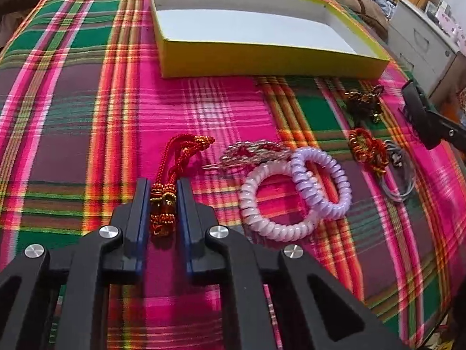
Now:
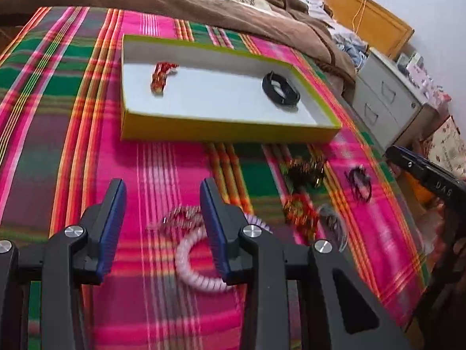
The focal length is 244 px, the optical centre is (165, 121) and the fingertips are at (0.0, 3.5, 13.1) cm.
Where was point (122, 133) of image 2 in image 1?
[163, 72]
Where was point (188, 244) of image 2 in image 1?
[254, 182]
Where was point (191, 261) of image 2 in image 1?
[259, 204]
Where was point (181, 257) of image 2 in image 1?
[247, 198]
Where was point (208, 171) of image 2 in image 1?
[263, 104]
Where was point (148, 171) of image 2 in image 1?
[197, 107]
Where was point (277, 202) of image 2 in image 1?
[340, 136]
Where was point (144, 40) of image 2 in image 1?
out of view
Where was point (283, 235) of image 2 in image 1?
[352, 172]
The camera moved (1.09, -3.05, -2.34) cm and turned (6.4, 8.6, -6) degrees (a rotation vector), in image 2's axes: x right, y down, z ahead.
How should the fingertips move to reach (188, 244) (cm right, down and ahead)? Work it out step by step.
Same point in image 1: (254, 182)
Lens distortion: too large to triangulate
Estimated depth ≈ 15.3 cm
Right of the camera ≈ 1.6 cm
Down from the camera ≈ 8.5 cm
Offset = (right, down, depth) - fingertips = (1.6, 8.5, 15.3) - (0.0, 3.5, 13.1) = (1.6, 5.0, 2.2) cm
Would the fingertips close on that exact spot? no
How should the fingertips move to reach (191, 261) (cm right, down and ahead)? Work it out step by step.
Same point in image 1: (259, 204)
Lens distortion: too large to triangulate
Estimated depth ≈ 14.9 cm
Right of the camera ≈ 1.8 cm
Down from the camera ≈ 9.7 cm
Offset = (right, down, depth) - fingertips = (1.8, 9.7, 14.9) - (0.0, 3.5, 13.1) = (1.8, 6.2, 1.8) cm
Would the fingertips close on that exact spot? no
